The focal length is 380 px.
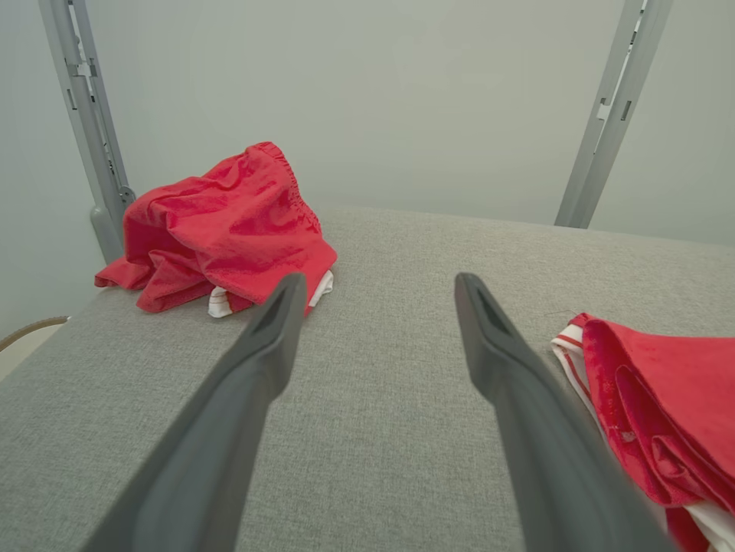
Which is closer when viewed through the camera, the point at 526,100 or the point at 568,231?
the point at 568,231

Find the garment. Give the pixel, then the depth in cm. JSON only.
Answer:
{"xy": [716, 399], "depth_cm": 19.8}

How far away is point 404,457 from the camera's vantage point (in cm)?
21.2

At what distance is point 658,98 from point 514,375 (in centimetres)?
82.7

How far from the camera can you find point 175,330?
0.29 m

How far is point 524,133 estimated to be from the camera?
2.291ft

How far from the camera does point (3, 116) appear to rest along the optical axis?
1.641ft

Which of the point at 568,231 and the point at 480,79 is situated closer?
the point at 568,231

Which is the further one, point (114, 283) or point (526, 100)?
point (526, 100)

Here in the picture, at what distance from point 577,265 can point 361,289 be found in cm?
23.1

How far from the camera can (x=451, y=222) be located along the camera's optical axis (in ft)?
1.55

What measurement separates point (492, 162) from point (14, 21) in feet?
2.68

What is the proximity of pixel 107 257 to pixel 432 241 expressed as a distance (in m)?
0.71

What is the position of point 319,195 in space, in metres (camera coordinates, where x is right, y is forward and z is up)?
(-0.103, 0.802, 0.176)

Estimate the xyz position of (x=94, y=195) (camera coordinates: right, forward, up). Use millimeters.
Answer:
(-539, 711, 160)

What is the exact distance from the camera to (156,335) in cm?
28.1

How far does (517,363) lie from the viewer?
7.7cm

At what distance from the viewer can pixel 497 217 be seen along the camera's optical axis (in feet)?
2.60
